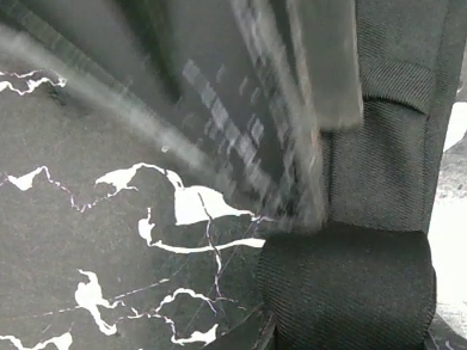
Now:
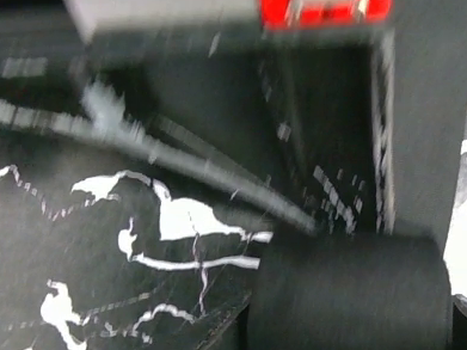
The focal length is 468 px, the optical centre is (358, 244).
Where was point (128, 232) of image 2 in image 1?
[147, 220]
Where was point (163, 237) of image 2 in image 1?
[178, 222]
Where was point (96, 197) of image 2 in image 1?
[117, 188]
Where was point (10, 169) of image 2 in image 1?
[42, 168]
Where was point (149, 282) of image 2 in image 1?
[168, 266]
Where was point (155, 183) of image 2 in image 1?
[168, 172]
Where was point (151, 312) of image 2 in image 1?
[171, 294]
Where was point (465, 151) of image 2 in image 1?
out of view
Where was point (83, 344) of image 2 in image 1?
[113, 326]
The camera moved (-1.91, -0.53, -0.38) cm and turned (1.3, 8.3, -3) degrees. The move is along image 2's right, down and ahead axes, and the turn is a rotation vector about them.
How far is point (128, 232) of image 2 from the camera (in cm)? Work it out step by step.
In image 1: (147, 220)
Lens distortion: small
Corrected for the turn = (147, 220) rotated by (-1.3, -8.3, 3) degrees = (61, 215)
Parallax in x = 61 − 128 = -67 px
Pixels from centre = 61 − 358 = -297 px
Depth = (focal length × move right − pixels from centre × move ahead) / parallax = (468 × (-1.91) − (-297) × (-0.38)) / (-67) = (-893.88 − 112.86) / (-67) = -1006.74 / (-67) = 15.0 cm
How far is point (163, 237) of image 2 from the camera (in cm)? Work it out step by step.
In image 1: (178, 222)
Lens distortion: small
Corrected for the turn = (178, 222) rotated by (-1.3, -8.3, 3) degrees = (97, 220)
Parallax in x = 97 − 163 = -66 px
Pixels from centre = 97 − 358 = -261 px
Depth = (focal length × move right − pixels from centre × move ahead) / parallax = (468 × (-1.91) − (-261) × (-0.38)) / (-66) = (-893.88 − 99.18) / (-66) = -993.06 / (-66) = 15.0 cm
